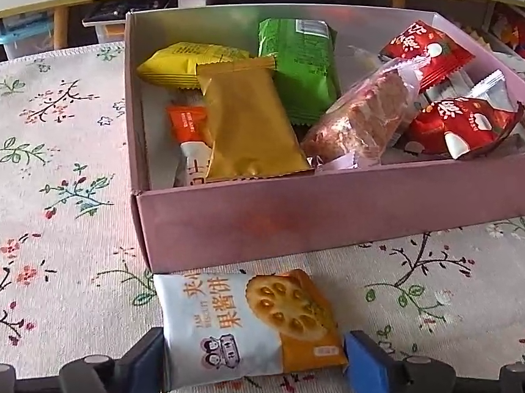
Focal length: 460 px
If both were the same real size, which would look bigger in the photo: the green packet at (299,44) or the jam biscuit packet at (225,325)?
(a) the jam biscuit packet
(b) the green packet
a
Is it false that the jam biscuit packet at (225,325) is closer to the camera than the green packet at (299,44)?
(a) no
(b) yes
a
